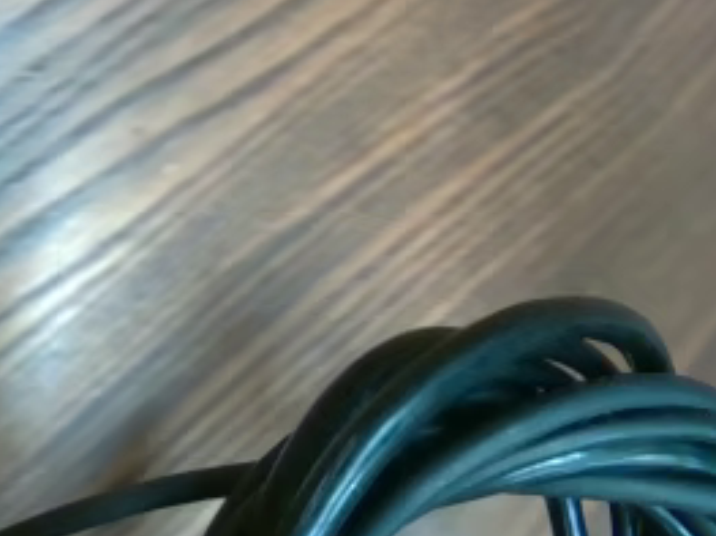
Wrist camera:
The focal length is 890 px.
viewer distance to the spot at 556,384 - 4.1 in
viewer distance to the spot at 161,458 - 6.7 in
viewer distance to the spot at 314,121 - 7.4 in
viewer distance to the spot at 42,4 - 6.3 in
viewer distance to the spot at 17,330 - 6.2 in
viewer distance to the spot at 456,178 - 8.1 in
